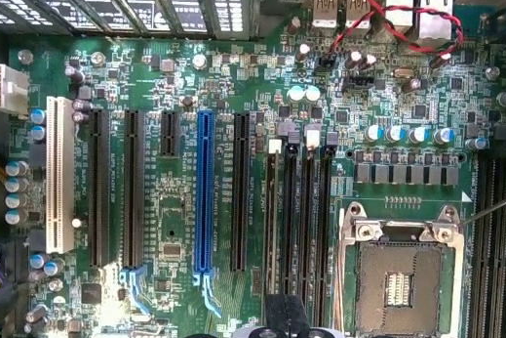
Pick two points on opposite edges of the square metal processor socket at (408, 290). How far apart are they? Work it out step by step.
Physical size ≈ 4.7 cm
Endpoints: (359, 287), (437, 292)
Size in pixels = √((437 - 359)² + (292 - 287)²) = 78 px
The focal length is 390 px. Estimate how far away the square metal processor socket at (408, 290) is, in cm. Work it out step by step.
Depth = focal length · physical size / size in pixels = 390 · 4.7 / 78 = 23.5 cm
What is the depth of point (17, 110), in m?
0.21
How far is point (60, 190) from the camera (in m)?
0.21
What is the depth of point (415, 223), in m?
0.22
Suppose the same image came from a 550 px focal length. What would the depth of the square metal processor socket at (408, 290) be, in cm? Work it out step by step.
Depth = focal length · physical size / size in pixels = 550 · 4.7 / 78 = 33.1 cm
